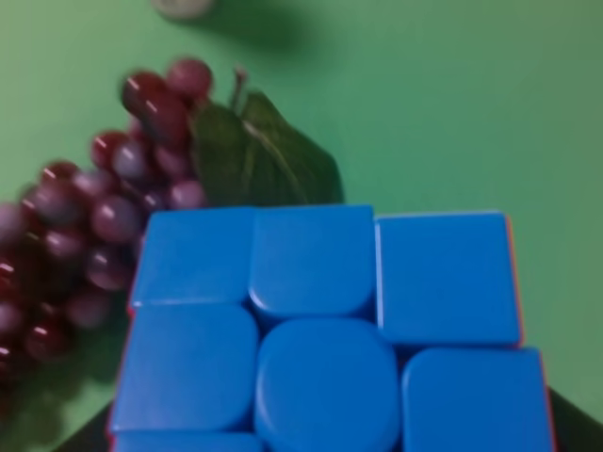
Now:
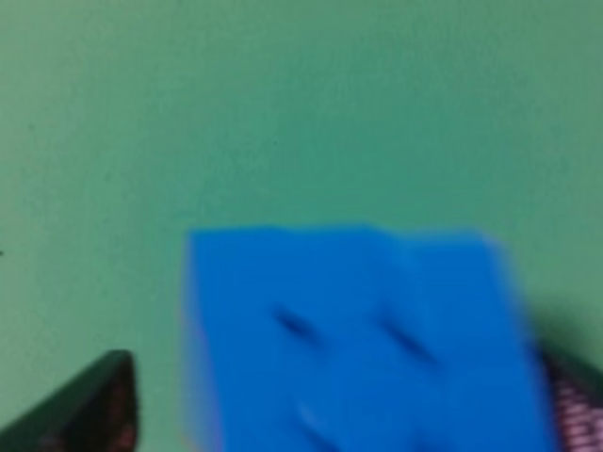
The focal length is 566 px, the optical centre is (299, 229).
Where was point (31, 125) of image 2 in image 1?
[445, 204]
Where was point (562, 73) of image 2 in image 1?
out of view
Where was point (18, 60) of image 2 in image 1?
[441, 160]
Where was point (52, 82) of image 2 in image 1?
[463, 179]
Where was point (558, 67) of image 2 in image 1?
out of view
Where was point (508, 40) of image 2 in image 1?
out of view
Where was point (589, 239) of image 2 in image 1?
out of view
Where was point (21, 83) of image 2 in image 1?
[441, 175]
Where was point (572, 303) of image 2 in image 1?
out of view
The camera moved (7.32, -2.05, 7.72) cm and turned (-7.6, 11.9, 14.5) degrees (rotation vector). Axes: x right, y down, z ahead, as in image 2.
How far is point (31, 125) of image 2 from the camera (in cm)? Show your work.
In image 1: (445, 204)
Lens distortion: small
With the camera's turn undone = (445, 204) rotated by (7.6, -11.9, -14.5) degrees = (307, 109)
Shift in x = 307 - 31 = 276 px
Pixels from centre = 307 - 299 = 8 px
Depth = (focal length * move right - pixels from centre * move ahead) / shift = (566 * 7.32 - 8 * 7.72) / 276 = (4143.12 - 61.76) / 276 = 4081.36 / 276 = 14.8 cm
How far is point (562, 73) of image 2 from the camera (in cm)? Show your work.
In image 1: out of view, so can't triangulate
Depth ~ 14.2 cm
